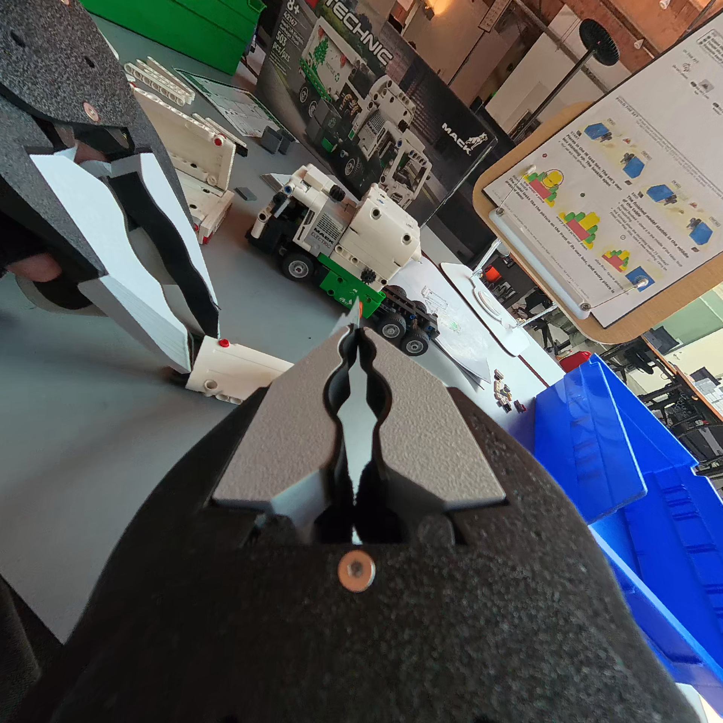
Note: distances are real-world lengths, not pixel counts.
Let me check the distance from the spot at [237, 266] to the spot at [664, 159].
615mm.

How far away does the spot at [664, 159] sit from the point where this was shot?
442mm.

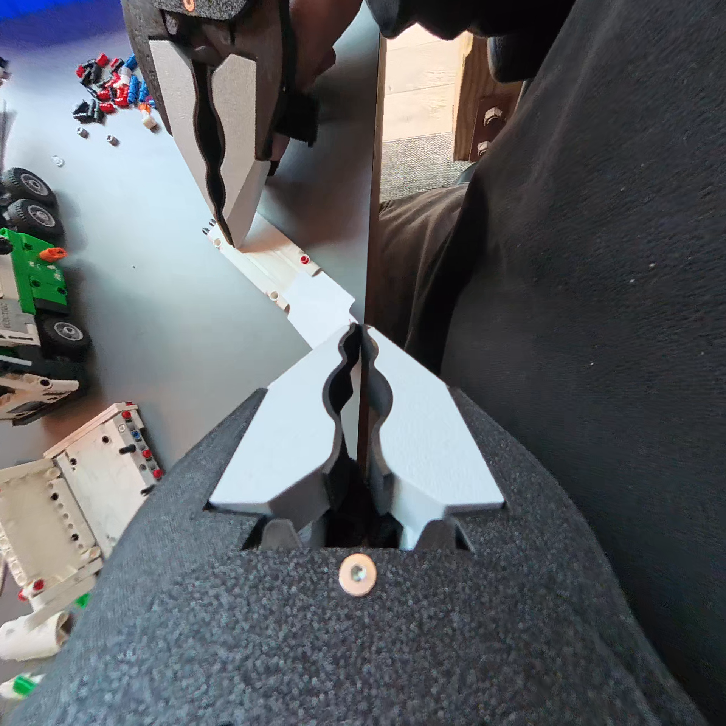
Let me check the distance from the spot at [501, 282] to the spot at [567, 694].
164mm.

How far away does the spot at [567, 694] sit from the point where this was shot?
39mm.

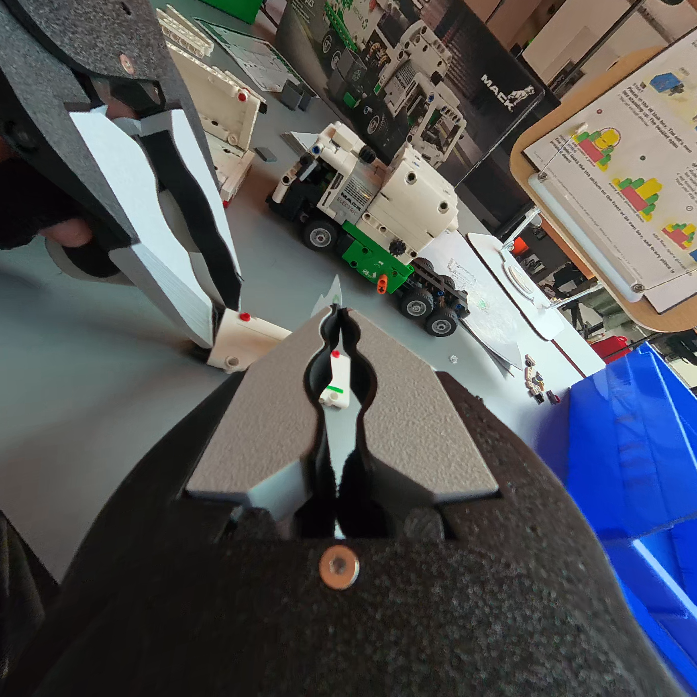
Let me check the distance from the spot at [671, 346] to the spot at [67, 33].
6757mm.

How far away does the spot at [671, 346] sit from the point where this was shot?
4824mm.

